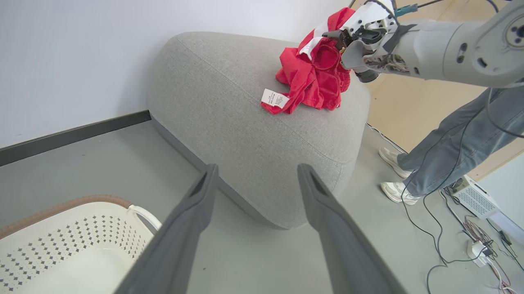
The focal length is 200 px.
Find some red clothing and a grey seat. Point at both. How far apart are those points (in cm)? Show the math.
Red clothing: pixel (315, 77), depth ≈ 38.3 cm
Grey seat: pixel (245, 122), depth ≈ 41.1 cm
Difference across the image ≈ 15.8 cm
Depth difference = 41.1 - 38.3 = 2.8 cm
Total distance = sqrt(difference across the image^2 + depth difference^2) = sqrt(15.8^2 + 2.8^2) = 16.0 cm
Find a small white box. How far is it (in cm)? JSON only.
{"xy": [475, 200], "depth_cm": 146.3}
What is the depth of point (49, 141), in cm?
44.0
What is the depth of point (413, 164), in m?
1.161
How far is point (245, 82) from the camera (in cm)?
42.0
